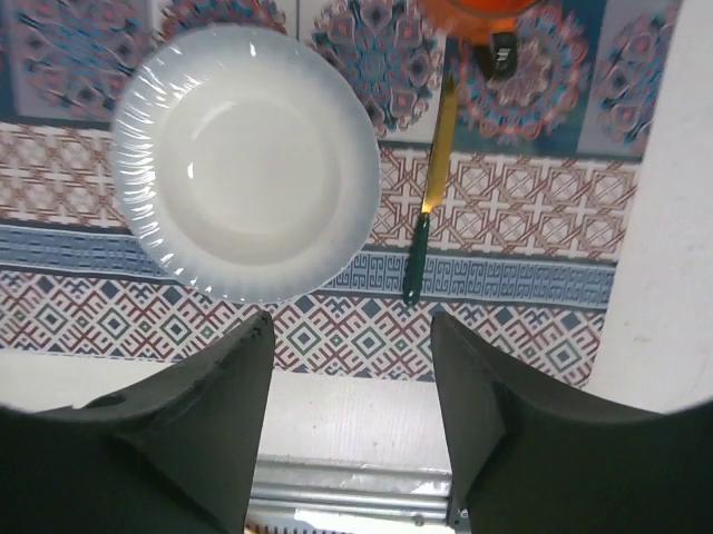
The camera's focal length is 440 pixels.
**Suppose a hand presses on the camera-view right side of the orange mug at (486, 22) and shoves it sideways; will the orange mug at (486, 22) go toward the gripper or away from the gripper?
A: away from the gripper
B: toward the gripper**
B

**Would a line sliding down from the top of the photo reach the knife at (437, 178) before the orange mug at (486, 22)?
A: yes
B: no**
B

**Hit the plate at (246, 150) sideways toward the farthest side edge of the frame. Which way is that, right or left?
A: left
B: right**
B

